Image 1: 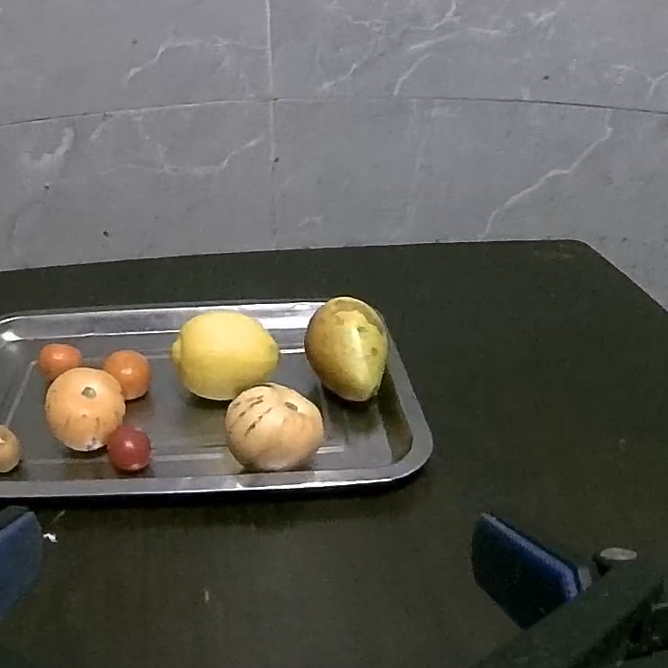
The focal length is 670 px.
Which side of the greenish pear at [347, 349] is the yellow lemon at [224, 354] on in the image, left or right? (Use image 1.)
Left.
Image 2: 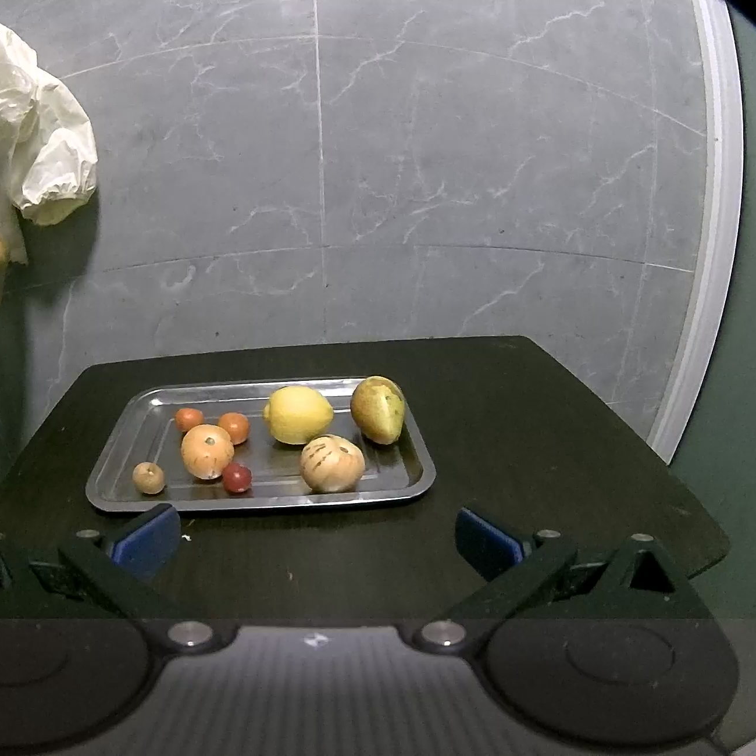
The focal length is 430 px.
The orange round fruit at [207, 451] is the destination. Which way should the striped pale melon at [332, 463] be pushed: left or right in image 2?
Left.
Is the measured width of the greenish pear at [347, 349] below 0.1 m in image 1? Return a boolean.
True
